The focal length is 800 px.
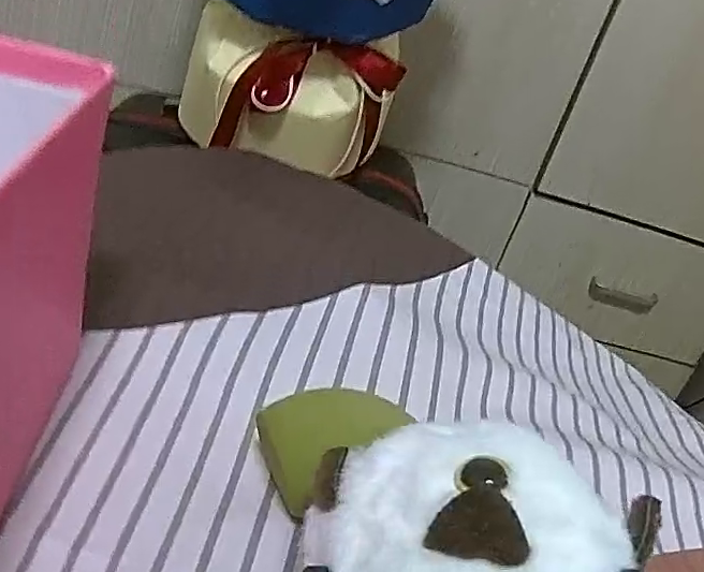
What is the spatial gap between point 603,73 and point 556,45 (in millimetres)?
65

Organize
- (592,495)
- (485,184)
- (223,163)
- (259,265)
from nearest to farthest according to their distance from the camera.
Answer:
(592,495) → (259,265) → (223,163) → (485,184)

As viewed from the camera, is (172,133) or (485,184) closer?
(172,133)

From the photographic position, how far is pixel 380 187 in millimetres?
788

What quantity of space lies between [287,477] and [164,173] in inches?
9.33

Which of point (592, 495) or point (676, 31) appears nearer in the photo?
point (592, 495)

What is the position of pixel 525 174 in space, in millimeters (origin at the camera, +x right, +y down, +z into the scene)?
(205, -137, 944)

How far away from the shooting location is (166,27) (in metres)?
0.85

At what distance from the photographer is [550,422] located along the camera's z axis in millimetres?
343

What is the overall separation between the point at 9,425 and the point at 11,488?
2.8 cm

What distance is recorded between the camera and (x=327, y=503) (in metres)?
0.16

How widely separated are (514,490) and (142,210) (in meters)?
0.28

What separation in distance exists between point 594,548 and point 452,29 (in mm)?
786

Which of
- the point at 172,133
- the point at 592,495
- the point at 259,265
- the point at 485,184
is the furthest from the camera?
the point at 485,184

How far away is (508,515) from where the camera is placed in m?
0.14

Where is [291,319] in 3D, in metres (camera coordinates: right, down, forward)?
(-0.025, 0.013, 0.326)

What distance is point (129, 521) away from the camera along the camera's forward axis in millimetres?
230

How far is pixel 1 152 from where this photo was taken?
23.8 cm

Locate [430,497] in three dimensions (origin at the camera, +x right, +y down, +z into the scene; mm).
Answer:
(15, 41, 153)

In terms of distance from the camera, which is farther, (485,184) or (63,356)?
(485,184)

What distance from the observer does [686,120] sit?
89.1 centimetres

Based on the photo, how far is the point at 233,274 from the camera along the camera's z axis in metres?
0.35

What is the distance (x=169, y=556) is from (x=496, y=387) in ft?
0.56
